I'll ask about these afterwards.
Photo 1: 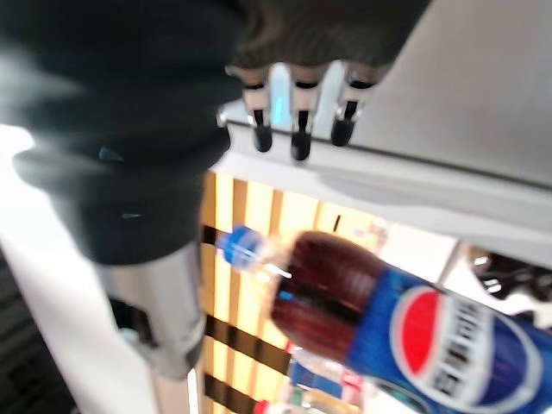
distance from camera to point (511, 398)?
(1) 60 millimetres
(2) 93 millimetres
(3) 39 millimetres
(2) 93 millimetres
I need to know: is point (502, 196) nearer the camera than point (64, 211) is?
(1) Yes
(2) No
(2) No
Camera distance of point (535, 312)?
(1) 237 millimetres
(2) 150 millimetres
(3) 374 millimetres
(2) 150 millimetres
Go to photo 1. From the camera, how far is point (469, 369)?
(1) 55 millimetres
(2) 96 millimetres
(2) 96 millimetres
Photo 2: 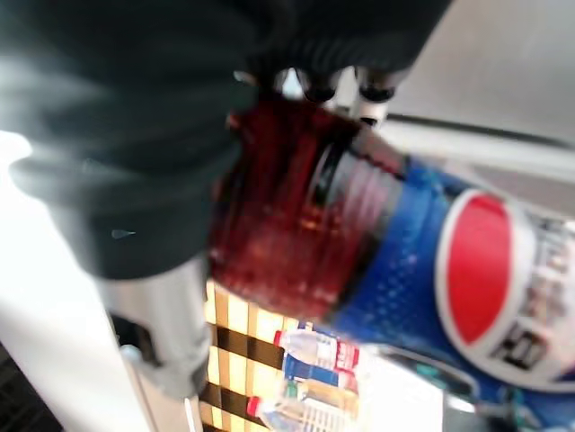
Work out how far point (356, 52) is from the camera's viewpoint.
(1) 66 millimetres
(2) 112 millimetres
(1) 66 millimetres
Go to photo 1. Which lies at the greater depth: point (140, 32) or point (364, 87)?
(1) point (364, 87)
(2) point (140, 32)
(1) point (364, 87)
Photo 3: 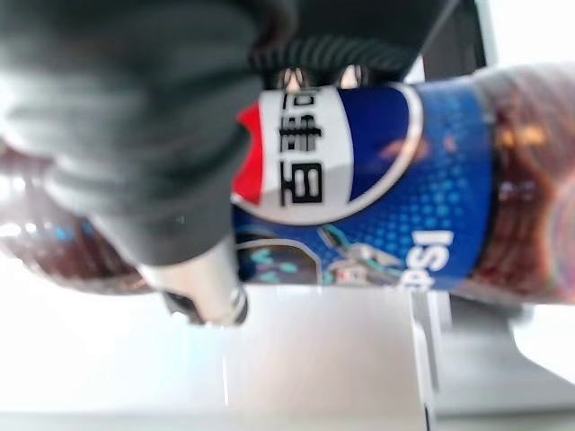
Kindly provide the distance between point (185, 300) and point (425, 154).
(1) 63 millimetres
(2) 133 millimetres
(1) 63 millimetres
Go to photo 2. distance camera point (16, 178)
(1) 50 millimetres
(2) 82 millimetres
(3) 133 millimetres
(1) 50 millimetres
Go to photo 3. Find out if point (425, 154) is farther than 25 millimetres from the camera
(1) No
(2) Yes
(2) Yes
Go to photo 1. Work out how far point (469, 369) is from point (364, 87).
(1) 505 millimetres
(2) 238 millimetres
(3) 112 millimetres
(3) 112 millimetres
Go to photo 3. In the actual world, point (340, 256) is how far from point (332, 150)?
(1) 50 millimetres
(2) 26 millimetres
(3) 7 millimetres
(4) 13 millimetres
(2) 26 millimetres
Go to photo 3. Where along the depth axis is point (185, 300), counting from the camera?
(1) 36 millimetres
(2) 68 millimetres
(2) 68 millimetres
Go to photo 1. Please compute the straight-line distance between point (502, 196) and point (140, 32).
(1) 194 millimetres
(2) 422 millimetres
(1) 194 millimetres
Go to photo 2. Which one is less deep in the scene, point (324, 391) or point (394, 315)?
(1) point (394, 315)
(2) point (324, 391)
(1) point (394, 315)
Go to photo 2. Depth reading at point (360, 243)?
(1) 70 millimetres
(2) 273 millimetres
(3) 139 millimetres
(1) 70 millimetres
